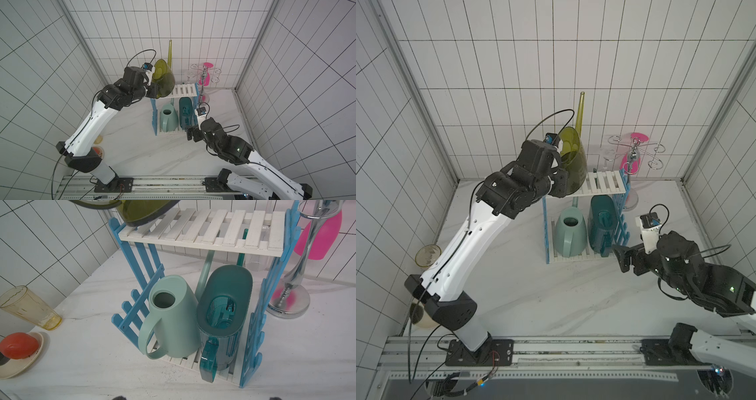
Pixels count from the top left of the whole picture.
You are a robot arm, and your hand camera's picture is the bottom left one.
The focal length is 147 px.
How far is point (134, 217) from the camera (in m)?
0.219
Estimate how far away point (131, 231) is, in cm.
27.0
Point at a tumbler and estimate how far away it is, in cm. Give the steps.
Location: (29, 308)
Opposite edges: (25, 320), (36, 295)
Size in pixels = sqrt((36 - 25)**2 + (320 - 295)**2) = 27 px
True size ~ 8.3 cm
Distance from the camera = focal length * true size / size in pixels = 147 * 8.3 / 27 = 45.2 cm
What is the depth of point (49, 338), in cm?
51.1
